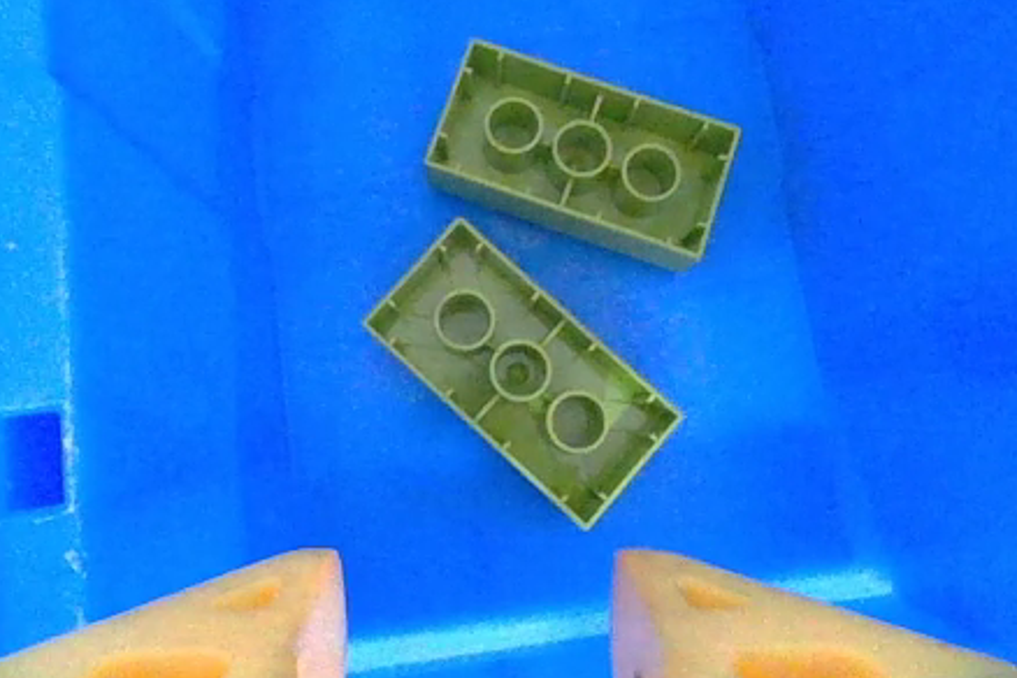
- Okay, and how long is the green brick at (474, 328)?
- 6 cm
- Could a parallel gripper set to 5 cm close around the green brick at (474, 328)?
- yes
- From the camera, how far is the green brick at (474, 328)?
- 20 cm
